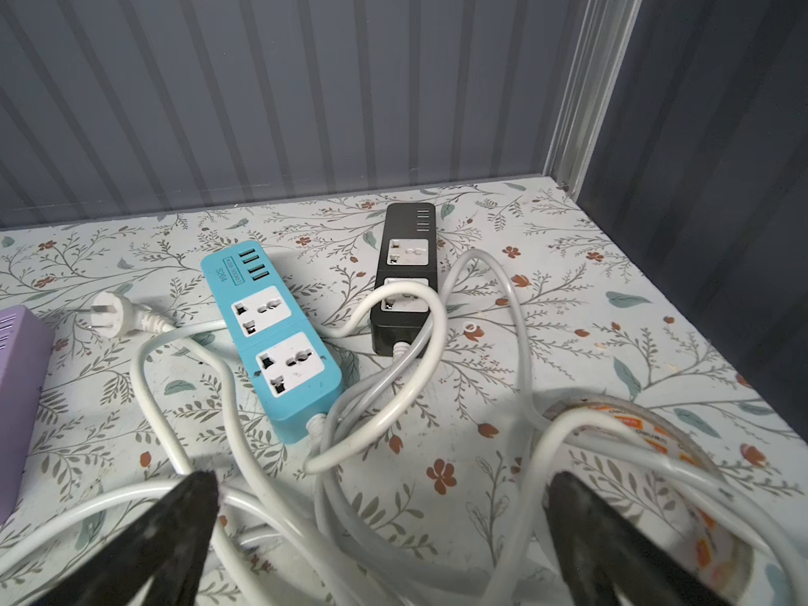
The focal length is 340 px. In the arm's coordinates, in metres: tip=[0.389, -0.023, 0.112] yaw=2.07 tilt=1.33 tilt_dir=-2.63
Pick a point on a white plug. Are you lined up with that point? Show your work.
White plug: pixel (109, 315)
Going straight down, the gripper lands at: (395, 587)
Gap right in the image: about -0.213 m
Gap up in the image: about 0.146 m
Image right, in the arm's axes = (cos(yaw), sin(yaw)) = (cos(2.07), sin(2.07)) = (-0.479, 0.878)
Image up, in the arm's axes = (-sin(yaw), cos(yaw)) = (-0.878, -0.479)
Move = gap right * image right + gap up * image up = -0.213 * (-0.479, 0.878) + 0.146 * (-0.878, -0.479) = (-0.026, -0.257) m
Goal = tip + move = (0.389, -0.023) + (-0.026, -0.257) = (0.363, -0.280) m
Length of the move = sqrt((-0.026)^2 + (-0.257)^2) = 0.258 m
Lined up (within 0.02 m)? 0.258 >= 0.02, so no
